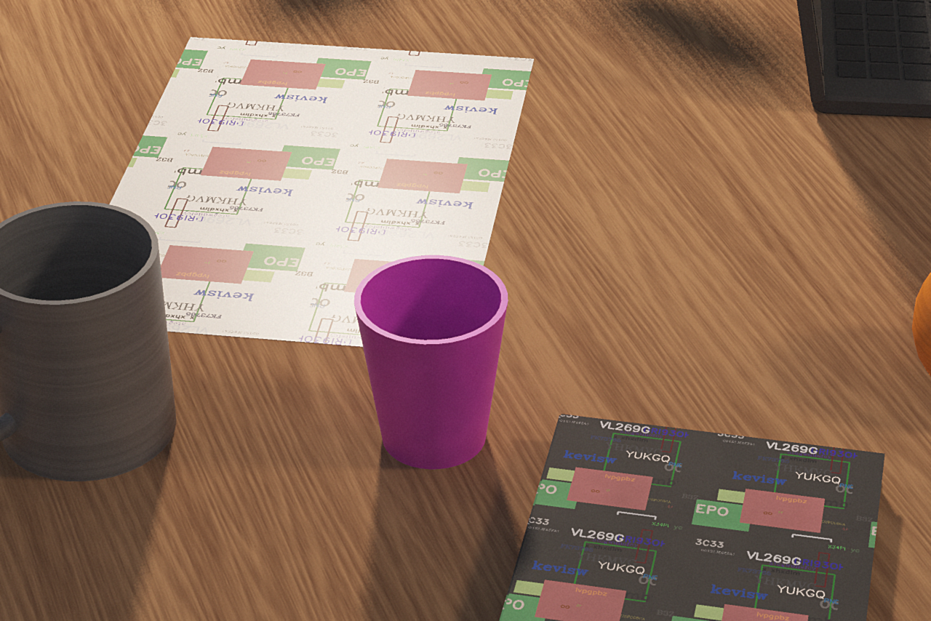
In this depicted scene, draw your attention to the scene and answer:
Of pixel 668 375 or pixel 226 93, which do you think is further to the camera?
pixel 226 93

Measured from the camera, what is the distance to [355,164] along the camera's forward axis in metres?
1.34

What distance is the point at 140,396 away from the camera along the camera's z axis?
1.10m

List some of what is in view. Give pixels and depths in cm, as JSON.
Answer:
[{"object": "cup", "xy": [432, 376], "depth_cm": 107.9}]

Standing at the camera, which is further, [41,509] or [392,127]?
[392,127]

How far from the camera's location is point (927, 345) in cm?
113.1

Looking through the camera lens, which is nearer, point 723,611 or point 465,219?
point 723,611

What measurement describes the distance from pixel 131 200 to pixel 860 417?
420 millimetres

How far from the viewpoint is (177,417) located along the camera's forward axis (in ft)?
3.79

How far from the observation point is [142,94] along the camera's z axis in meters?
1.40

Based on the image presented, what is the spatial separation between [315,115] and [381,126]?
1.61 inches

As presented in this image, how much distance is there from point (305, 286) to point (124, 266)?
13.2 cm

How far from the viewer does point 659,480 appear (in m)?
1.09

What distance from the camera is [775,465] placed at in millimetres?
1094

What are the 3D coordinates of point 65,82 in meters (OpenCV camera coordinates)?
(-0.236, -0.134, 1.415)

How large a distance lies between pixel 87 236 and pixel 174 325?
98mm

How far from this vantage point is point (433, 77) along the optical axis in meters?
1.42

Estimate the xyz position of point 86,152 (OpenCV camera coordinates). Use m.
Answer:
(-0.214, -0.089, 1.352)
